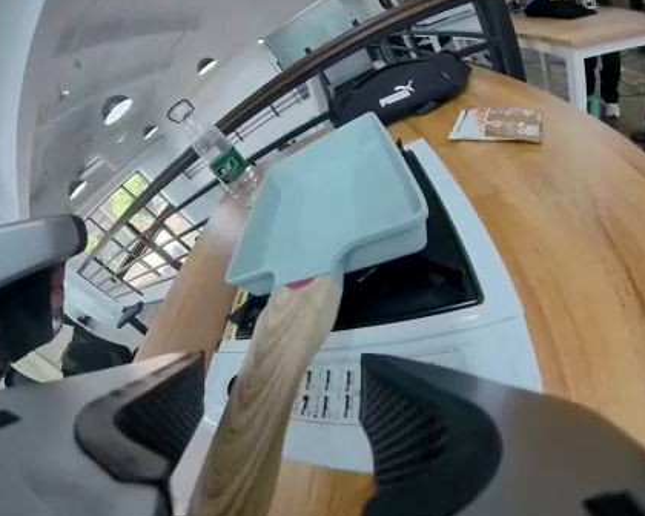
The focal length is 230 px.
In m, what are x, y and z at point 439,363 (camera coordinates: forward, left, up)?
(0.127, -0.069, -0.061)

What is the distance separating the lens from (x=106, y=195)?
3871mm

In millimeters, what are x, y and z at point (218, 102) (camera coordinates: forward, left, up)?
(4741, 2530, 3964)

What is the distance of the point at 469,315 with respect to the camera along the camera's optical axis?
0.135 meters

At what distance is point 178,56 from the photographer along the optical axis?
10.789 feet

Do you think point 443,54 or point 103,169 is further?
point 103,169

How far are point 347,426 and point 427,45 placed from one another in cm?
267.2

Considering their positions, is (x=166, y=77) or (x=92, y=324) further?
(x=166, y=77)

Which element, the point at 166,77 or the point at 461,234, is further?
the point at 166,77

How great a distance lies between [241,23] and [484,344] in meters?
6.359

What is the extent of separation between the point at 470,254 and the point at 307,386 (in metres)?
0.146

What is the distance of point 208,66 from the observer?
12.325 ft

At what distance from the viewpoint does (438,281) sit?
0.158m

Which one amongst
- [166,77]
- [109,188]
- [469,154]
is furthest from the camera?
[109,188]

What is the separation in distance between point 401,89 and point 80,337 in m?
1.702

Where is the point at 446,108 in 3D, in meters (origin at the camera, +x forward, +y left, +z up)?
(0.445, -0.290, 0.326)

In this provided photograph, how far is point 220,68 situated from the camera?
14.021 ft

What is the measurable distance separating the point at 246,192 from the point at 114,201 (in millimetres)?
5668

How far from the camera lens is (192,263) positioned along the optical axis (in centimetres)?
59.2

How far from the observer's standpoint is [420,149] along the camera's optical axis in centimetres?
26.3

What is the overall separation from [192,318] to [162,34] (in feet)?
18.052

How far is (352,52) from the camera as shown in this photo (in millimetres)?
652

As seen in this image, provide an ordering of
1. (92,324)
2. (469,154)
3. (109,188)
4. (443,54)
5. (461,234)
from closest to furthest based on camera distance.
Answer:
(461,234) → (469,154) → (443,54) → (92,324) → (109,188)
